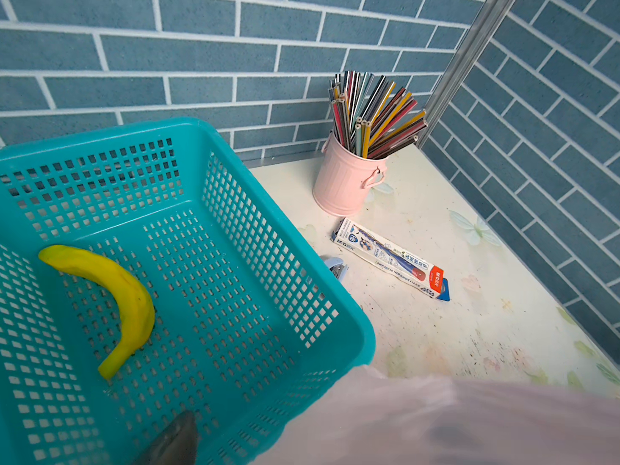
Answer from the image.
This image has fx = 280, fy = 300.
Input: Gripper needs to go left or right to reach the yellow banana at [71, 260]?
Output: Left.
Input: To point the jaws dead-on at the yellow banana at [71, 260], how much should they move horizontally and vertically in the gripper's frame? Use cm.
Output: Left: 25.3 centimetres, then down: 5.2 centimetres.
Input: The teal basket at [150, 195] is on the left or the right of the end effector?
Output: Left.
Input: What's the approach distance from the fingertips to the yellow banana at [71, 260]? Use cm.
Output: 21.4 centimetres.
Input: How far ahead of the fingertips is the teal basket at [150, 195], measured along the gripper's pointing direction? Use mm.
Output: 315 millimetres.
